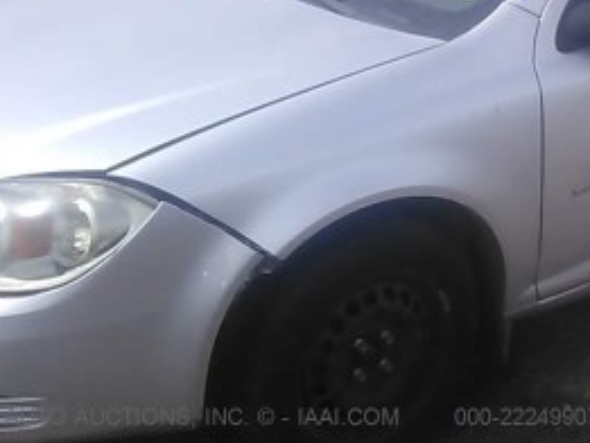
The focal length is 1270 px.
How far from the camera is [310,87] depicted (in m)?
2.95

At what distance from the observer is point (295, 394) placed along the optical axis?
2995 mm

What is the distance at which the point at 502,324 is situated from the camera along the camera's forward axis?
336 centimetres

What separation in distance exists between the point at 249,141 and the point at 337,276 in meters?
0.37

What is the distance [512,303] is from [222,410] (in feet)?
2.73

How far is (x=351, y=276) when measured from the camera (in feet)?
9.66

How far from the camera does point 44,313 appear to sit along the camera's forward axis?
2.75m

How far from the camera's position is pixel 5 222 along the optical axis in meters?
2.79

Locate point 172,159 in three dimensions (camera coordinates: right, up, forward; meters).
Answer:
(-0.26, 0.13, 2.77)

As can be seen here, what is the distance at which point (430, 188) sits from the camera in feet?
9.75

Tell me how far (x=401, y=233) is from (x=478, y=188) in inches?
9.3

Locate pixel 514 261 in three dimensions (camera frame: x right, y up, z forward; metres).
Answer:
(0.56, -0.10, 3.25)

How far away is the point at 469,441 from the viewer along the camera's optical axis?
3385mm

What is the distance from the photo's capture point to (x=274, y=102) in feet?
9.53

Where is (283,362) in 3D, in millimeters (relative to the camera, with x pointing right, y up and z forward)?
(-23, -320, 2933)
